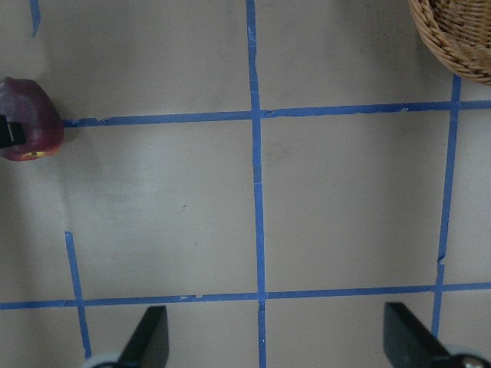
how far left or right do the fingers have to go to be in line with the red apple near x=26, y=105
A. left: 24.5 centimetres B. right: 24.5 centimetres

A. left: 24.5 centimetres

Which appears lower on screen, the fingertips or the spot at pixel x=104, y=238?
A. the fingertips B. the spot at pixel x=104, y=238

A. the fingertips

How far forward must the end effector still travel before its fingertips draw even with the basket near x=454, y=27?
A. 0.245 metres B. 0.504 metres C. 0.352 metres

A. 0.245 metres

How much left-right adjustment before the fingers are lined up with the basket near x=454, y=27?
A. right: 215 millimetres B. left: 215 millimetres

A. right: 215 millimetres

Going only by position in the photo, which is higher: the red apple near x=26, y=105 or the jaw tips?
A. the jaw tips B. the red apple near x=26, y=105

B. the red apple near x=26, y=105

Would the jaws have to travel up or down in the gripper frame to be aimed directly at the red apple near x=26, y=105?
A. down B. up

B. up

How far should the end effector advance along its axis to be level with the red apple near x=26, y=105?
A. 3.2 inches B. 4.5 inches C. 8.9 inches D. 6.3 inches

C. 8.9 inches

